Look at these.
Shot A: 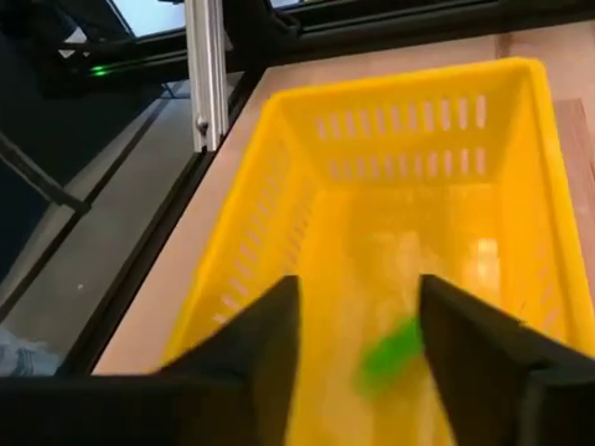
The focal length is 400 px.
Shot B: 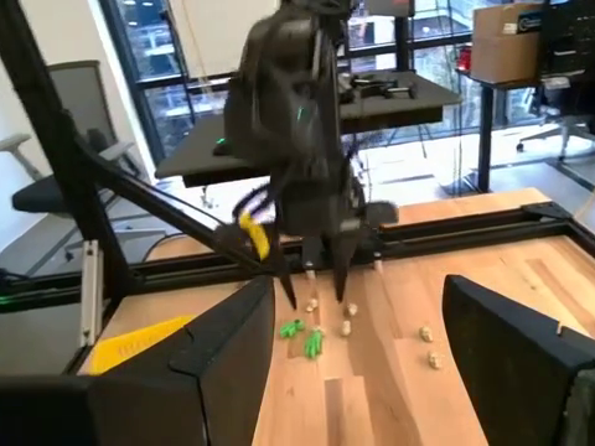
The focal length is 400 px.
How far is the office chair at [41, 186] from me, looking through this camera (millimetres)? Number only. 2316
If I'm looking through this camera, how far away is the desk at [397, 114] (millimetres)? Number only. 957
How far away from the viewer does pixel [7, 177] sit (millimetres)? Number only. 2763
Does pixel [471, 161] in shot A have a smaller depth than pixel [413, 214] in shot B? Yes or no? Yes.
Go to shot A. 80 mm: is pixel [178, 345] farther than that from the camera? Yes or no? Yes.
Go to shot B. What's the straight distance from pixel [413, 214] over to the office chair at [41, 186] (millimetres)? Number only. 2273
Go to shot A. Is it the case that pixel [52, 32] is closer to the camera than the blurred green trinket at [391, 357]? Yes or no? No.
